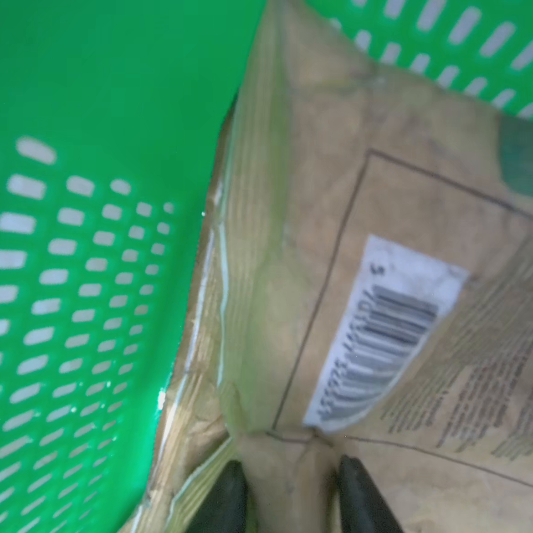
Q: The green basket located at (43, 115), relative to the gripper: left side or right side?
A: Left, that's it.
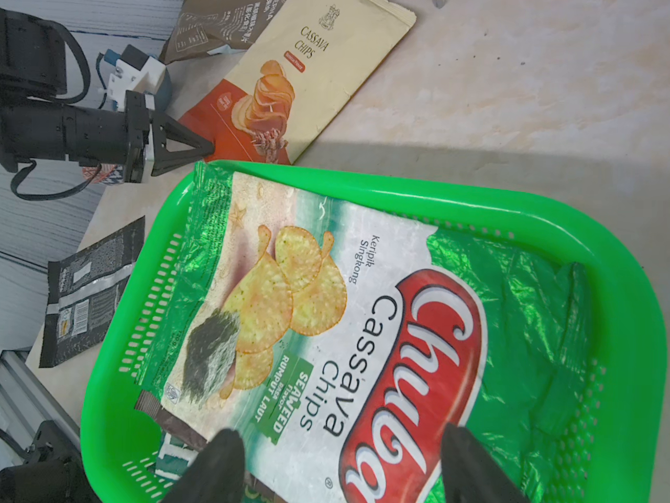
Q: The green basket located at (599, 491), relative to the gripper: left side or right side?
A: Right, that's it.
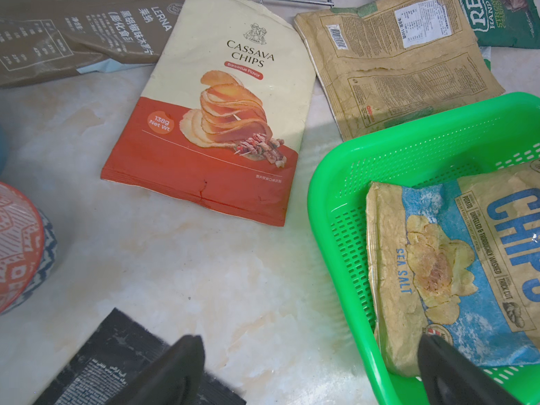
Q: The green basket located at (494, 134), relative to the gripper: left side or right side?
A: Right, that's it.
